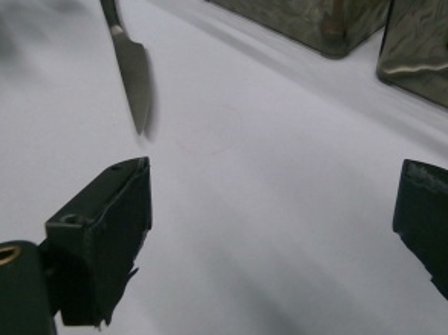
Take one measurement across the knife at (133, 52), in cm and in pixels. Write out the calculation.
Actual size ~ 2.0 cm
Edge pixels: (117, 57), (143, 50)
Size in the image = sqrt((143 - 117)**2 + (57 - 50)**2) = 27 px
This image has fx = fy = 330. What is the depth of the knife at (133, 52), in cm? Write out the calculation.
Distance from the camera = focal length * actual size / size in the image = 330 * 2.0 / 27 = 24.4 cm
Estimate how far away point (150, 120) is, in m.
0.199
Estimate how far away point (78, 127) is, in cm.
20.4
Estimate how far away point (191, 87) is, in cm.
21.4
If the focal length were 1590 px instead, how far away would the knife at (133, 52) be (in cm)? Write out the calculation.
Distance from the camera = focal length * actual size / size in the image = 1590 * 2.0 / 27 = 117.8 cm
